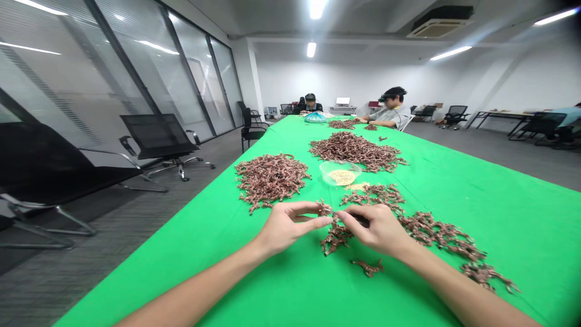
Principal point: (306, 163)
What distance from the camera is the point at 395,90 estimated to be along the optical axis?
5.283 feet

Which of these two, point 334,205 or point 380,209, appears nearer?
point 380,209

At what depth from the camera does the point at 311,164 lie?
0.634 meters

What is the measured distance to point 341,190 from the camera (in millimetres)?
457

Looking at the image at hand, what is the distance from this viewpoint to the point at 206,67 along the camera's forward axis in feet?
16.179

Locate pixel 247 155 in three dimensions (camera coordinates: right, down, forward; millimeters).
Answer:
(-298, -52, 729)

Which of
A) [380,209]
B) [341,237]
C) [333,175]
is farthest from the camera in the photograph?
[333,175]

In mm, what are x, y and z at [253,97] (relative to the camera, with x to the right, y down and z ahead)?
(-1575, -2588, 4272)

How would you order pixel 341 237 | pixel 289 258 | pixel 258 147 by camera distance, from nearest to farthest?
pixel 289 258
pixel 341 237
pixel 258 147

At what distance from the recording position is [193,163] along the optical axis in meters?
1.984

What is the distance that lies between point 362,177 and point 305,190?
230 mm

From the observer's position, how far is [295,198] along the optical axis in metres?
0.420

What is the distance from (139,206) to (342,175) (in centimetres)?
174.5

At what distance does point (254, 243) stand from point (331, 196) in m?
0.265

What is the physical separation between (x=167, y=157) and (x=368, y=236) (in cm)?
236.2

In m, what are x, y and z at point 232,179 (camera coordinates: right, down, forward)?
(-0.258, 0.076, 0.502)

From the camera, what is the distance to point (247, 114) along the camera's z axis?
7.537 feet

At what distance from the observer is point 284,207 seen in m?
0.245

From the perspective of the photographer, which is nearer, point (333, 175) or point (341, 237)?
point (341, 237)

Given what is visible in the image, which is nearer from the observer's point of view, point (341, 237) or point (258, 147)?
point (341, 237)

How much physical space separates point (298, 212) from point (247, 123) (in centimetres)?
238.1

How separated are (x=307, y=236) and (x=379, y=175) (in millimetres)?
396

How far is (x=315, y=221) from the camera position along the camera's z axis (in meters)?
0.231
